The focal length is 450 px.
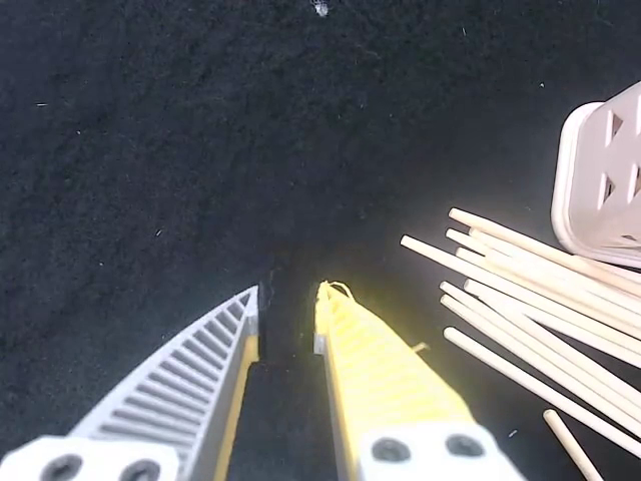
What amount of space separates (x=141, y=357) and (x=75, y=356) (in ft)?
0.088

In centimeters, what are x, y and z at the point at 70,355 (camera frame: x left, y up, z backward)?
(9.9, -5.0, -19.0)

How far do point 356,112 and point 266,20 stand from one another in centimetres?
5.8

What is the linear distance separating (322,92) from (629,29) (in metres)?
0.153

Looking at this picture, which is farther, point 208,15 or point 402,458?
point 208,15

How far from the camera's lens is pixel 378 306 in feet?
0.655

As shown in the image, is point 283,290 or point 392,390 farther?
point 283,290

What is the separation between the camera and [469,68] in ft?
0.695

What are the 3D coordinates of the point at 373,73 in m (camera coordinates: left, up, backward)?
(-0.029, 0.074, -0.209)

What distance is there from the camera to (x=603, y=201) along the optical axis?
0.186 metres

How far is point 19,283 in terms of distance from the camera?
19.1 cm

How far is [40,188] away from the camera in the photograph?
0.195 meters

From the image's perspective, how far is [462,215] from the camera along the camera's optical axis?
205 millimetres

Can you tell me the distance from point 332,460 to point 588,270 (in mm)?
141

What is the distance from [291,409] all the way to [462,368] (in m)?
0.076

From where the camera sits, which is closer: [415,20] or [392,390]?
[392,390]

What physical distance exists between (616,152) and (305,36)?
139mm

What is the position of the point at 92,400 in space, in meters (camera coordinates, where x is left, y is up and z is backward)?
(0.090, -0.069, -0.190)

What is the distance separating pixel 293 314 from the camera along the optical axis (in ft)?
0.648

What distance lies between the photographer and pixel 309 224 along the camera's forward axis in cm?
20.1

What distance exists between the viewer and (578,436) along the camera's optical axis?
19.9cm
